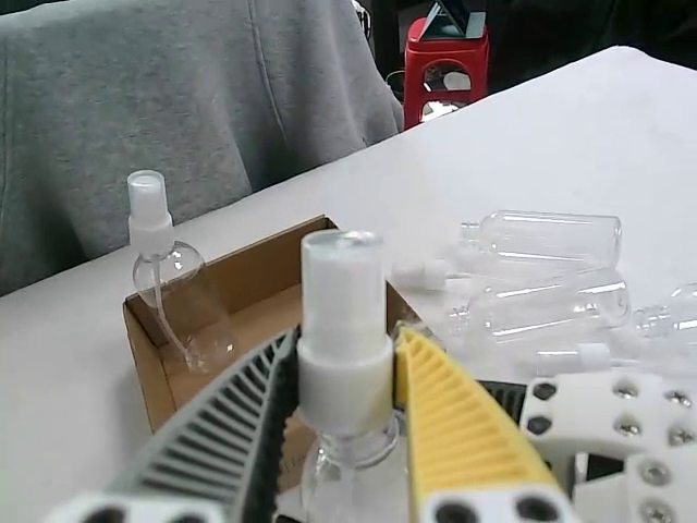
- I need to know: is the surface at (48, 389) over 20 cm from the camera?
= Yes.
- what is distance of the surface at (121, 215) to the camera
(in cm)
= 44.8
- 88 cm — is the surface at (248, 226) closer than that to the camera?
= Yes.
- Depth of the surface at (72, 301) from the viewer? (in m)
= 0.408
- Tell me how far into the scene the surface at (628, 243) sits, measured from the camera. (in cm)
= 37.3
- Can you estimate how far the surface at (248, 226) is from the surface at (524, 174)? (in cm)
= 25.7
